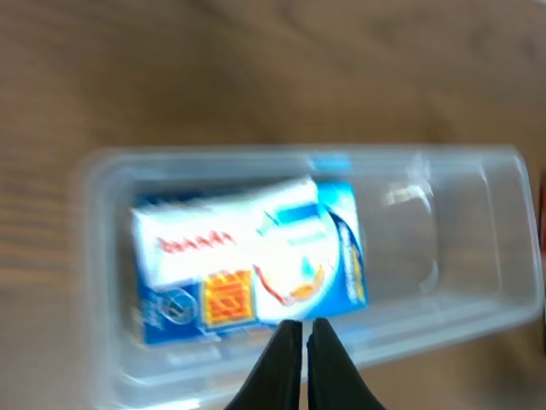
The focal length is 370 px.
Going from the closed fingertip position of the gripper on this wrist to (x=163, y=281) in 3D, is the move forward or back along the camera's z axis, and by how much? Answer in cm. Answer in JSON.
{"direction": "forward", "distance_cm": 14.4}

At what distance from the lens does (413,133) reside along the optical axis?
0.375 meters

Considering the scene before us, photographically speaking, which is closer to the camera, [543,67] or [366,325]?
[366,325]

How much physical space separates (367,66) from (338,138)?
3.36 inches

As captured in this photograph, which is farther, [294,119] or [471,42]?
[471,42]

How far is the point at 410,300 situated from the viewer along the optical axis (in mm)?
350

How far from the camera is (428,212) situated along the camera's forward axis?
36.9cm

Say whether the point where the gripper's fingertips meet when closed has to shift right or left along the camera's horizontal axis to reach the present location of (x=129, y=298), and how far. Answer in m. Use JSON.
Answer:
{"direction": "left", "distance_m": 0.110}

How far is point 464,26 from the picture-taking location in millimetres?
417

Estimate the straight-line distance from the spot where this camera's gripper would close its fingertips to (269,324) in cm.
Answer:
17.6

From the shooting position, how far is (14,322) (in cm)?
25.3

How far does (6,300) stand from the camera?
0.830 ft

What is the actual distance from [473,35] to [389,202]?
242mm

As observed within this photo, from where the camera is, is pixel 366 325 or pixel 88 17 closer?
pixel 88 17

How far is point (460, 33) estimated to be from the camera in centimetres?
41.2

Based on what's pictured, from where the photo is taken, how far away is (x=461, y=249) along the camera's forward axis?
37.8cm

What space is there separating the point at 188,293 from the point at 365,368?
0.612ft

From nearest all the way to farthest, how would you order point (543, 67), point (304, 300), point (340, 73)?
point (304, 300) → point (340, 73) → point (543, 67)

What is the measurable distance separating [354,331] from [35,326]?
0.245 metres

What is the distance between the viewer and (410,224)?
1.181 ft

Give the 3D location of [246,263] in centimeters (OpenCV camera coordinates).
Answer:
(-1.8, 4.0, 25.5)

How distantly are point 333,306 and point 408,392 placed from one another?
0.141 meters

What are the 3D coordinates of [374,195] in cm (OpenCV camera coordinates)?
(9.9, -0.9, 35.1)

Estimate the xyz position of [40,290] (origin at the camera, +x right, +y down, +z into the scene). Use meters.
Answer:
(-0.157, 0.058, 0.260)

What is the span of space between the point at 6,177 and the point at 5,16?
115 millimetres

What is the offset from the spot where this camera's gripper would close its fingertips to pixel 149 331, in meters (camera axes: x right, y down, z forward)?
(-0.085, 0.048, 0.148)

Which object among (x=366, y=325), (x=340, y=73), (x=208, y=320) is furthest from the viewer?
(x=340, y=73)
